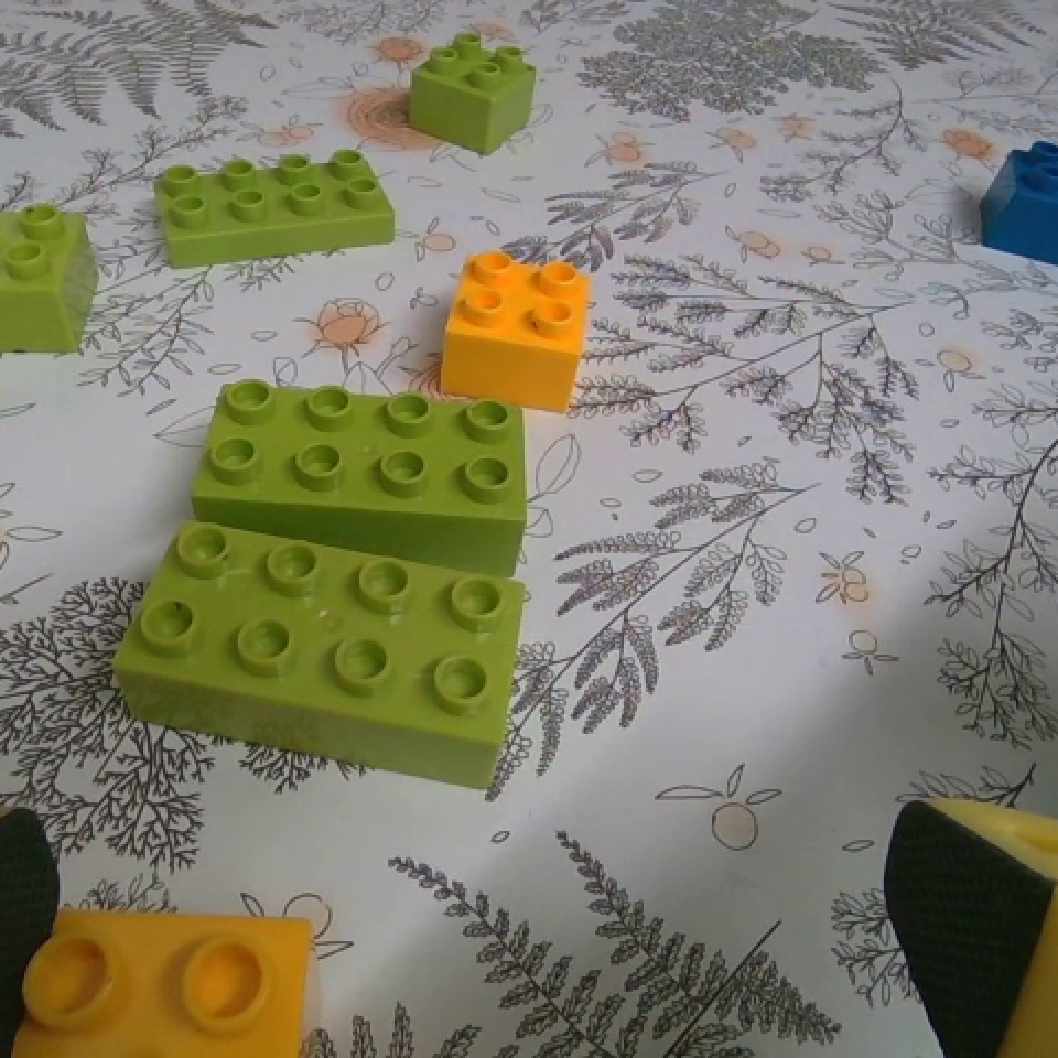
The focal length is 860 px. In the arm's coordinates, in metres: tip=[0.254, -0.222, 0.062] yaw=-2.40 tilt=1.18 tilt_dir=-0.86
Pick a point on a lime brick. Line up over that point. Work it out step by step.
Lime brick: pixel (294, 644)
Spot straight below the gripper: (441, 966)
Error right in the picture ≈ -0.025 m
Error up in the picture ≈ 0.041 m
Picture right, in the arm's axes = (cos(yaw), sin(yaw)) = (cos(-2.40), sin(-2.40)) = (-0.737, -0.675)
Picture up, in the arm's axes = (-sin(yaw), cos(yaw)) = (0.675, -0.737)
Move = error right * picture right + error up * picture up = -0.025 * (-0.737, -0.675) + 0.041 * (0.675, -0.737) = (0.046, -0.013) m
Target = tip + move = (0.254, -0.222) + (0.046, -0.013) = (0.300, -0.235) m
Length of the move = sqrt(0.046^2 + (-0.013)^2) = 0.048 m
Lined up before the move (within 0.02 m)? 0.048 >= 0.02, so no
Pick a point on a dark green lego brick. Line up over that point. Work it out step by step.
Dark green lego brick: pixel (406, 474)
Spot straight below the gripper: (441, 966)
Error right in the picture ≈ -0.009 m
Error up in the picture ≈ 0.083 m
Picture right, in the arm's axes = (cos(yaw), sin(yaw)) = (cos(-2.40), sin(-2.40)) = (-0.737, -0.675)
Picture up, in the arm's axes = (-sin(yaw), cos(yaw)) = (0.675, -0.737)
Move = error right * picture right + error up * picture up = -0.009 * (-0.737, -0.675) + 0.083 * (0.675, -0.737) = (0.063, -0.055) m
Target = tip + move = (0.254, -0.222) + (0.063, -0.055) = (0.317, -0.277) m
Length of the move = sqrt(0.063^2 + (-0.055)^2) = 0.084 m
Lined up before the move (within 0.02 m)? 0.084 >= 0.02, so no
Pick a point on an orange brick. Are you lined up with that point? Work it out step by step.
Orange brick: pixel (514, 342)
Spot straight below the gripper: (441, 966)
Error right in the picture ≈ 0.015 m
Error up in the picture ≈ 0.126 m
Picture right, in the arm's axes = (cos(yaw), sin(yaw)) = (cos(-2.40), sin(-2.40)) = (-0.737, -0.675)
Picture up, in the arm's axes = (-sin(yaw), cos(yaw)) = (0.675, -0.737)
Move = error right * picture right + error up * picture up = 0.015 * (-0.737, -0.675) + 0.126 * (0.675, -0.737) = (0.074, -0.103) m
Target = tip + move = (0.254, -0.222) + (0.074, -0.103) = (0.328, -0.325) m
Length of the move = sqrt(0.074^2 + (-0.103)^2) = 0.127 m
Lined up (within 0.02 m)? 0.127 >= 0.02, so no
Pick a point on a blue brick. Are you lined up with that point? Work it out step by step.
Blue brick: pixel (1052, 210)
Spot straight below the gripper: (441, 966)
Error right in the picture ≈ 0.186 m
Error up in the picture ≈ 0.211 m
Picture right, in the arm's axes = (cos(yaw), sin(yaw)) = (cos(-2.40), sin(-2.40)) = (-0.737, -0.675)
Picture up, in the arm's axes = (-sin(yaw), cos(yaw)) = (0.675, -0.737)
Move = error right * picture right + error up * picture up = 0.186 * (-0.737, -0.675) + 0.211 * (0.675, -0.737) = (0.005, -0.281) m
Target = tip + move = (0.254, -0.222) + (0.005, -0.281) = (0.259, -0.503) m
Length of the move = sqrt(0.005^2 + (-0.281)^2) = 0.281 m
Lined up (within 0.02 m)? 0.281 >= 0.02, so no
